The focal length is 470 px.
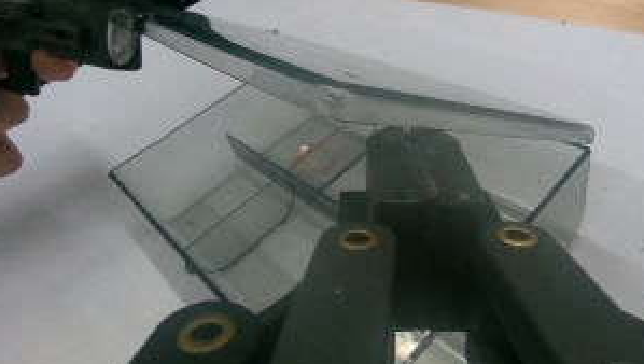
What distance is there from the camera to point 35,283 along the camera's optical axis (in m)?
0.270

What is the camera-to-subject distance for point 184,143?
0.255 m

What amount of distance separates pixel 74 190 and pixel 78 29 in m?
0.158

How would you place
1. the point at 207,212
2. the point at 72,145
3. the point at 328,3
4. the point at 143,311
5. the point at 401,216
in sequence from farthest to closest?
the point at 328,3, the point at 72,145, the point at 207,212, the point at 143,311, the point at 401,216

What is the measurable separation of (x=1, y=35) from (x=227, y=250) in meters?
0.130

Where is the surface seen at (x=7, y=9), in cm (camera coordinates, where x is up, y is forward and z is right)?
(7.1, 20.5, -12.8)

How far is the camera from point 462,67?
29.8 centimetres

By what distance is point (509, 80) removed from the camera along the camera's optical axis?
0.893ft

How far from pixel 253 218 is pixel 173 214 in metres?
0.052

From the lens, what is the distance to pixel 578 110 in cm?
23.6

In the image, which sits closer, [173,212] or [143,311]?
[143,311]

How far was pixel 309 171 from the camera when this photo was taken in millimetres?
261

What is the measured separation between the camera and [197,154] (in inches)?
10.33

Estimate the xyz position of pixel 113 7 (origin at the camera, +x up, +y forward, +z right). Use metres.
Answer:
(0.071, 0.198, -0.084)

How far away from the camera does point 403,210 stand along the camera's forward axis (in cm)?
8.0

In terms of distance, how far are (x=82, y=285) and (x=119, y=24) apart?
13.6 centimetres

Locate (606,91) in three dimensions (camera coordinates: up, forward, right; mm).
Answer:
(50, 239, 156)

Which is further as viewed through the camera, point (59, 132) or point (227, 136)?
point (59, 132)

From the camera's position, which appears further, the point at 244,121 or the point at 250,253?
the point at 244,121

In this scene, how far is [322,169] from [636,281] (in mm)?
157

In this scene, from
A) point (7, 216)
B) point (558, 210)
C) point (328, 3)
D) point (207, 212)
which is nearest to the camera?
point (558, 210)

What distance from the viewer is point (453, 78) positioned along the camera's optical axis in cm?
29.2

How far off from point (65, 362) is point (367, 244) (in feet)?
0.671
